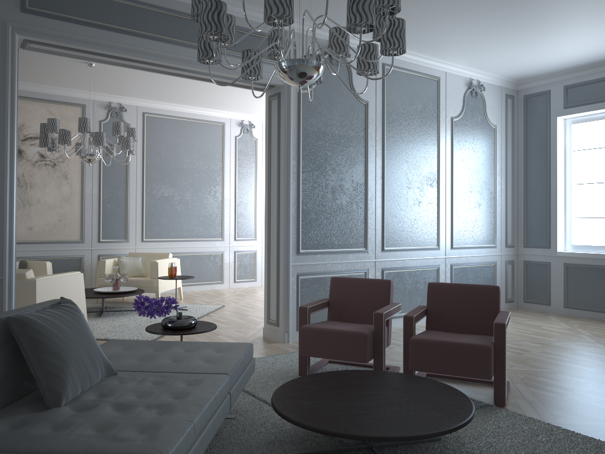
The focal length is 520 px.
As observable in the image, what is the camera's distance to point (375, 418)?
206 centimetres

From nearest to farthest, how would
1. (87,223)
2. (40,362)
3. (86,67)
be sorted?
(40,362) → (86,67) → (87,223)

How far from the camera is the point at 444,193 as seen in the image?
563cm

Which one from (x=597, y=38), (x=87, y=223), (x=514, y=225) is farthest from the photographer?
(x=87, y=223)

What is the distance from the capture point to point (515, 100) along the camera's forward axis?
21.0 ft

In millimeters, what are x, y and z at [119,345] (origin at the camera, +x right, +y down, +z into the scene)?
(-955, 666, 2736)

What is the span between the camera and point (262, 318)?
18.3ft

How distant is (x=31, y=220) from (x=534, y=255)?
20.3 ft

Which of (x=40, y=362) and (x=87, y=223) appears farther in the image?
(x=87, y=223)

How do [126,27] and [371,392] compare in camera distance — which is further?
[126,27]

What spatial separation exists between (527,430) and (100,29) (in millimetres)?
3537

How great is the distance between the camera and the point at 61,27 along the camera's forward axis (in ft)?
11.3

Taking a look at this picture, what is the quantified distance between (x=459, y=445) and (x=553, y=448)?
16.1 inches

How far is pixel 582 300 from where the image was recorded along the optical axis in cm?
576

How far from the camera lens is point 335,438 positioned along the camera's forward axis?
95.8 inches

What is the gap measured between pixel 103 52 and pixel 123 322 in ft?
9.06

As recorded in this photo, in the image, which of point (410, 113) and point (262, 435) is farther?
point (410, 113)

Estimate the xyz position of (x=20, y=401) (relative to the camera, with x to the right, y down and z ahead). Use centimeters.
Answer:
(-100, 65, 186)

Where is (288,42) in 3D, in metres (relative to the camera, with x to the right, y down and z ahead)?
(-0.07, -0.88, 2.64)

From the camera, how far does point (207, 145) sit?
798cm

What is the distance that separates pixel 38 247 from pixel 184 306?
210 centimetres

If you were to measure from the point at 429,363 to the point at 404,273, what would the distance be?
237cm

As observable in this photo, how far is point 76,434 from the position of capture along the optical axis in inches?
61.5
